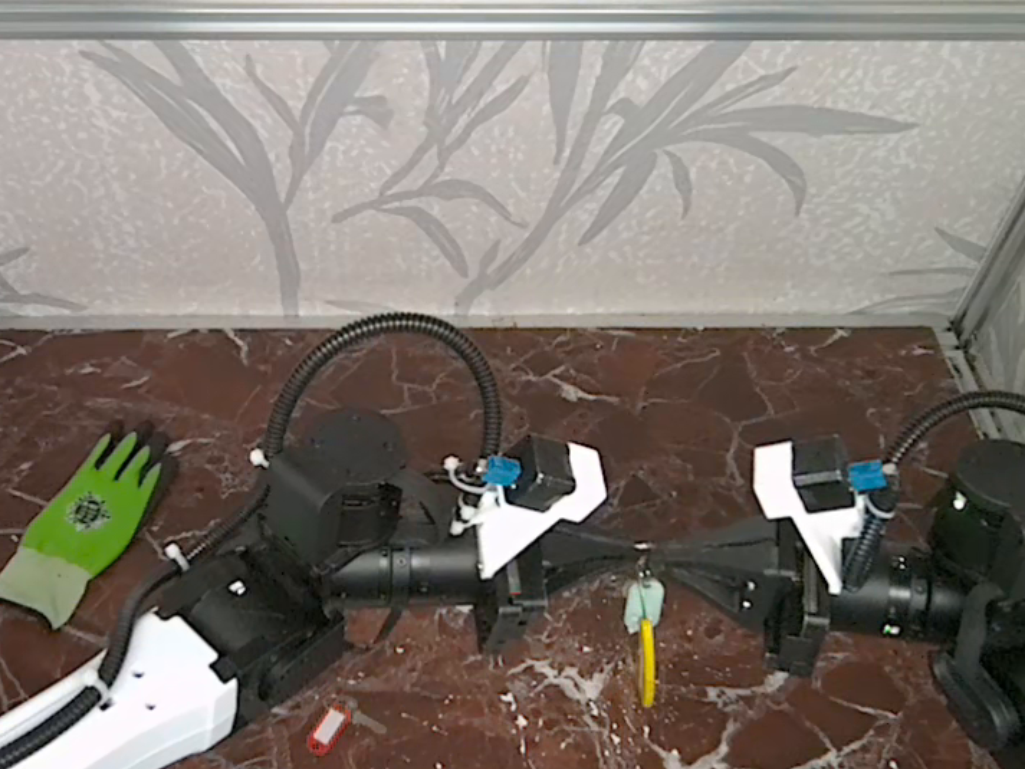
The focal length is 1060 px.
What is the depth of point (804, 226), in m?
1.191
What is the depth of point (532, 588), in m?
0.587
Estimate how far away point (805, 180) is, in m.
1.142
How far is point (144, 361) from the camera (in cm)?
121.0
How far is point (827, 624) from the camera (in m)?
0.585
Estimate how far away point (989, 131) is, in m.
1.094
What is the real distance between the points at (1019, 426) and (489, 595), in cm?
88.7
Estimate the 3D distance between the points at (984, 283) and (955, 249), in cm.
5.4
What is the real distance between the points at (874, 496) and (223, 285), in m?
0.839
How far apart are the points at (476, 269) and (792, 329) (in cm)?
37.6
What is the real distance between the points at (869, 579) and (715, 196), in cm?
64.9
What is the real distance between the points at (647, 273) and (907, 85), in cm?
32.9
